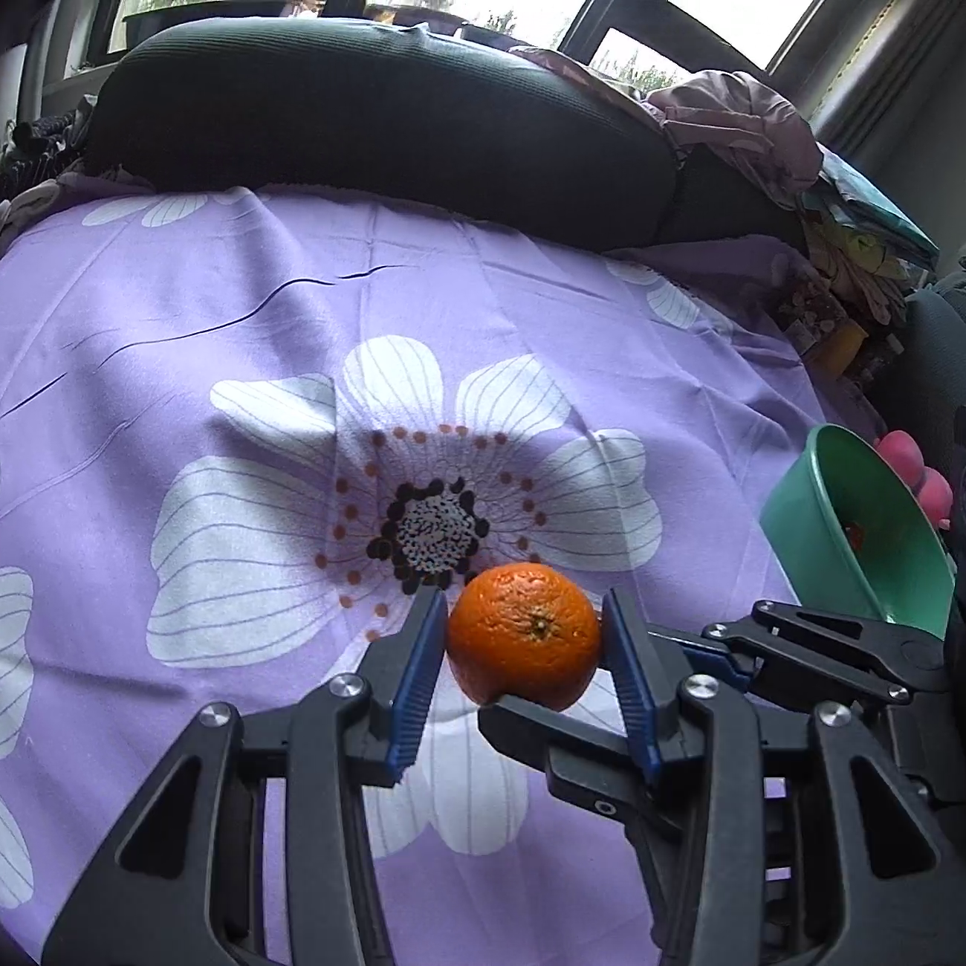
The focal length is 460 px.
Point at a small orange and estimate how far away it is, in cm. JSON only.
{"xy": [522, 631], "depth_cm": 10.2}
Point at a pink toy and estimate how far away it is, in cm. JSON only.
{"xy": [898, 447], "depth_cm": 49.8}
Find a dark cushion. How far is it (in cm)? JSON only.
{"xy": [415, 115], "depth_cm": 34.4}
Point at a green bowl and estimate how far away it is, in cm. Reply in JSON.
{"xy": [898, 578], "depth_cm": 28.8}
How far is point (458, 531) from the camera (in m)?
0.188
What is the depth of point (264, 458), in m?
0.156
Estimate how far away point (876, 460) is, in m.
0.295
